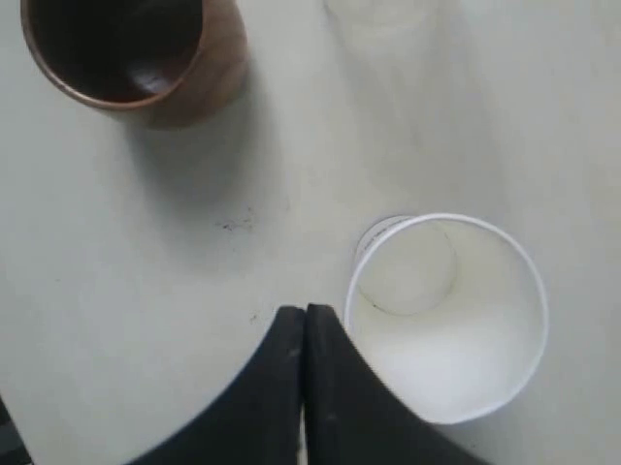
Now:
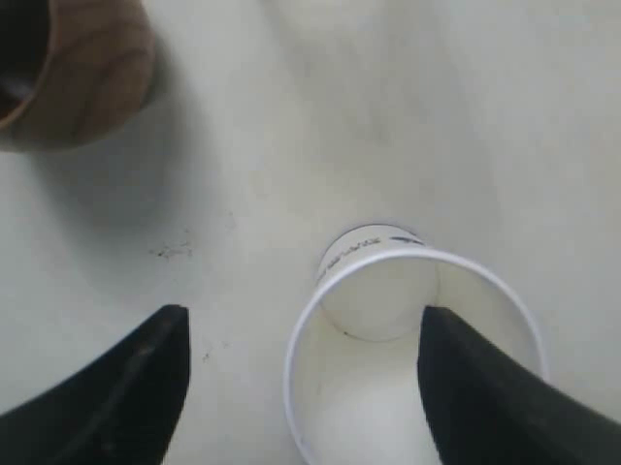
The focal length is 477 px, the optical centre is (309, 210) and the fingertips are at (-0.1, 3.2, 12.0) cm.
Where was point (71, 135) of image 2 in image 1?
[190, 115]
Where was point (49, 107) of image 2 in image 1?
[188, 90]
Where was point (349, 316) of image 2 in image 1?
[380, 289]
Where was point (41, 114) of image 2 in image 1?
[181, 95]
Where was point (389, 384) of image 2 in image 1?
[415, 346]
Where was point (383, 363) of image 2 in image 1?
[409, 330]
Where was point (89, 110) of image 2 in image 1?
[205, 100]
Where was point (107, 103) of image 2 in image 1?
[218, 93]
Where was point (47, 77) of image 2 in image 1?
[193, 67]
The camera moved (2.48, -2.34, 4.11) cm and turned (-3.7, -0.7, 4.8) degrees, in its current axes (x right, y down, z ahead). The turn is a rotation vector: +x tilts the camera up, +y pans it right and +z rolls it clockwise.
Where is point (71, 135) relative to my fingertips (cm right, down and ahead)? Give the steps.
Match in image 1: (190, 115)
Lens distortion: small
With the camera's turn undone = (190, 115) rotated by (3.7, 0.7, -4.8) degrees = (186, 93)
Disparity in x = 186 - 71 = 115 px
Pixels from centre = 186 - 309 = -123 px
Depth = (focal length * move right - pixels from centre * move ahead) / disparity = (477 * 2.48 - (-123) * 4.11) / 115 = (1182.96 - (-505.53)) / 115 = 1688.49 / 115 = 14.7 cm
Right of the camera = (x - centre x) * depth / focal length = (71 - 309) * 14.7 / 477 = -7.3 cm
Down from the camera = (y - centre y) * depth / focal length = (135 - 210) * 14.7 / 477 = -2.3 cm
Offset = (right, down, depth) - fingertips = (-7.3, -2.3, 14.7) - (-0.1, 3.2, 12.0) = (-7.2, -5.5, 2.7) cm
Between the fingers? no
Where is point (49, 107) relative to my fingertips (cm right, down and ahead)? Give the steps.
Match in image 1: (188, 90)
Lens distortion: small
With the camera's turn undone = (188, 90) rotated by (3.7, 0.7, -4.8) degrees = (181, 68)
Disparity in x = 181 - 49 = 132 px
Pixels from centre = 181 - 309 = -128 px
Depth = (focal length * move right - pixels from centre * move ahead) / disparity = (477 * 2.48 - (-128) * 4.11) / 132 = (1182.96 - (-526.08)) / 132 = 1709.04 / 132 = 12.9 cm
Right of the camera = (x - centre x) * depth / focal length = (49 - 309) * 12.9 / 477 = -7.0 cm
Down from the camera = (y - centre y) * depth / focal length = (107 - 210) * 12.9 / 477 = -2.8 cm
Offset = (right, down, depth) - fingertips = (-7.0, -2.8, 12.9) - (-0.1, 3.2, 12.0) = (-6.9, -6.0, 0.9) cm
Between the fingers? no
